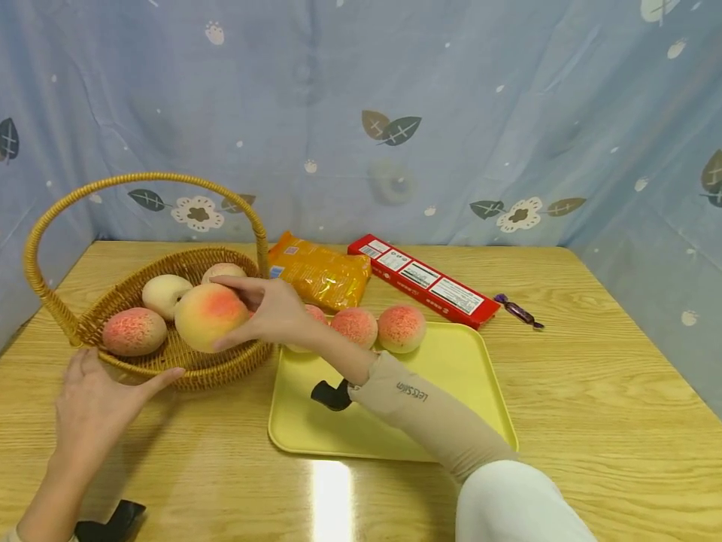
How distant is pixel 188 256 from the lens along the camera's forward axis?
54.3 cm

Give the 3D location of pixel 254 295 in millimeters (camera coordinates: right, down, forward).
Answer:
(-121, 31, 387)

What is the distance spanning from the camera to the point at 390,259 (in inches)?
25.61

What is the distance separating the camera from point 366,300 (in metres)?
0.600

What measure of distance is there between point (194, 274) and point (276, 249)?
155 millimetres

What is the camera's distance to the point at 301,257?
0.617 meters

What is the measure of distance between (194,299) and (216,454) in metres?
0.213

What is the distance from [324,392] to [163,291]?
0.280 metres

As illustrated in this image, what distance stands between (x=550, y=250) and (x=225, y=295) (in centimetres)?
70.0

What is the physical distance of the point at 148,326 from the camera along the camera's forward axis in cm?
43.6

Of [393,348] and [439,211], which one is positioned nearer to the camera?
[393,348]

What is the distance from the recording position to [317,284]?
0.580 metres

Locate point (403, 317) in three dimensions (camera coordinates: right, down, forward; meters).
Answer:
(0.058, 0.072, 0.496)

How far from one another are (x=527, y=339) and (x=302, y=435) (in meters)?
0.388

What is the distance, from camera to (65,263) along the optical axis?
560 millimetres

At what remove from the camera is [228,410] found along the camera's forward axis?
0.438 meters

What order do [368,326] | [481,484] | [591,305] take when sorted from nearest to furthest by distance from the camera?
[481,484] < [368,326] < [591,305]

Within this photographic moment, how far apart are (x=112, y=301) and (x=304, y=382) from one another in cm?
30.0

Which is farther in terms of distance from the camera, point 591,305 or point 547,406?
point 591,305

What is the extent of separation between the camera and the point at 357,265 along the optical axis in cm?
61.4

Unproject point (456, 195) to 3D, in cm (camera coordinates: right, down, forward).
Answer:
(16.8, -14.9, 64.7)

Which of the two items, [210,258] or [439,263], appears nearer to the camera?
[210,258]

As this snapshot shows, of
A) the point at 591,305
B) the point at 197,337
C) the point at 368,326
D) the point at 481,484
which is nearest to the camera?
the point at 481,484
